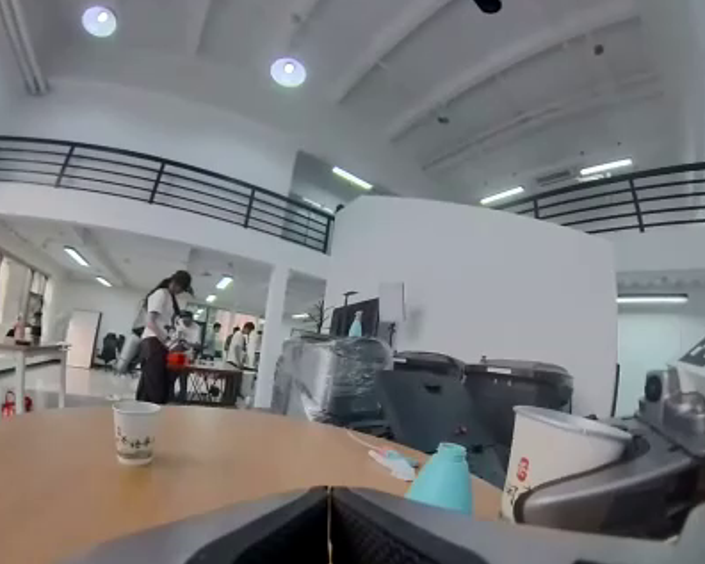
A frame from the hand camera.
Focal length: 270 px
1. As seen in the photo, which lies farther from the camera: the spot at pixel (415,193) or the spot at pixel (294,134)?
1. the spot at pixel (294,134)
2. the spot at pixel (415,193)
2
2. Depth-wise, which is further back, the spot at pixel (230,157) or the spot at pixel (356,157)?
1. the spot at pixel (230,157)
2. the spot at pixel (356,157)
2
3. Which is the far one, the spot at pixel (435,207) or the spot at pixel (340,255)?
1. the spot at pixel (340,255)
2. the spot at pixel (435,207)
1
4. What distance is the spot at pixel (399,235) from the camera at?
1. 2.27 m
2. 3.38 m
2
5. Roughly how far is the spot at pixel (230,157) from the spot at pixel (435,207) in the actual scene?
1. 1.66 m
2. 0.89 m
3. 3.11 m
3
